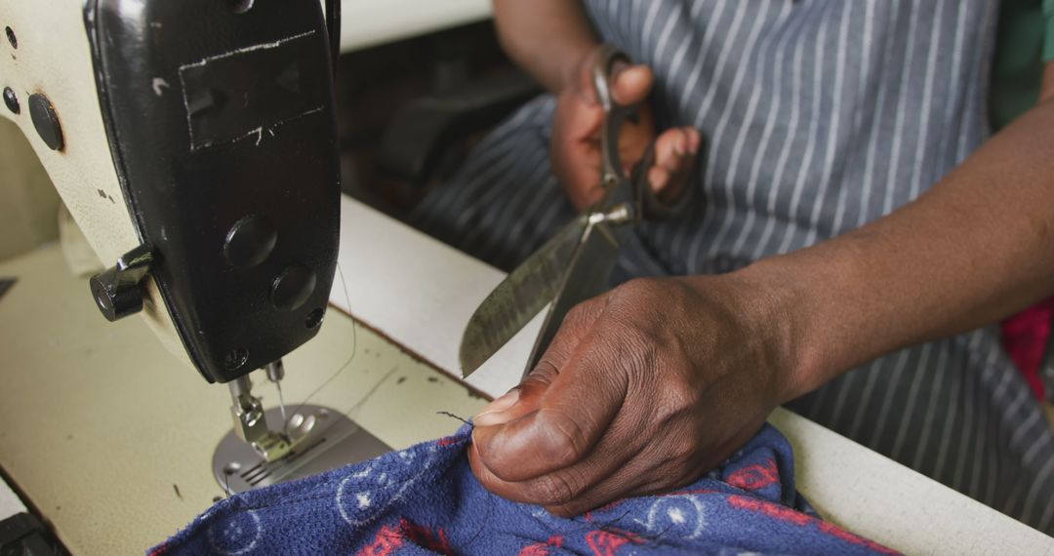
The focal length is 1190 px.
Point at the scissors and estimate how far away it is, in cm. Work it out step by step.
Position in the image: (570, 247)
Opposite edges: (466, 376), (628, 57)
Size in the image = √((628 − 466)² + (376 − 57)²) = 358 px
Actual size ≈ 19.5 cm
Depth = focal length × actual size / size in the image = 1190 × 19.5 / 358 = 64.8 cm
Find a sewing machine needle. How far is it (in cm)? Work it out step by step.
Position in the image: (276, 378)
Opposite edges: (274, 362), (287, 434)
Size in the image = √((287 − 274)² + (434 − 362)²) = 73 px
Actual size ≈ 3.5 cm
Depth = focal length × actual size / size in the image = 1190 × 3.5 / 73 = 57.1 cm
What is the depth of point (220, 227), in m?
0.488
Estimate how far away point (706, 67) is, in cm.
83.4
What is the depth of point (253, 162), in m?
0.483
